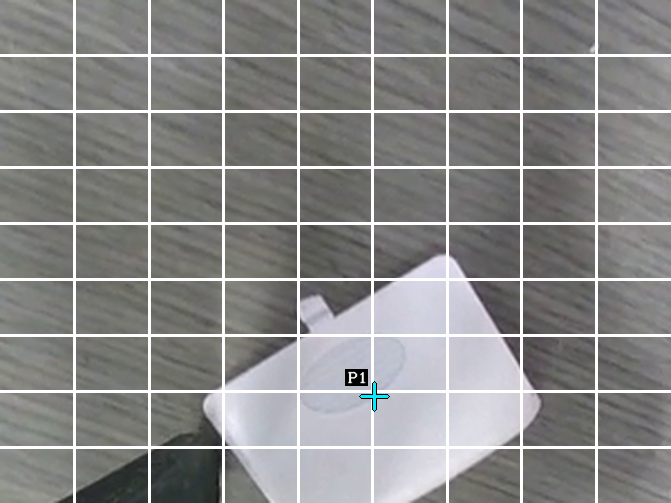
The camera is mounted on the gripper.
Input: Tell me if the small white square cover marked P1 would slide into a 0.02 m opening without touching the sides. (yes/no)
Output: no
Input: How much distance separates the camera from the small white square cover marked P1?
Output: 0.146 m
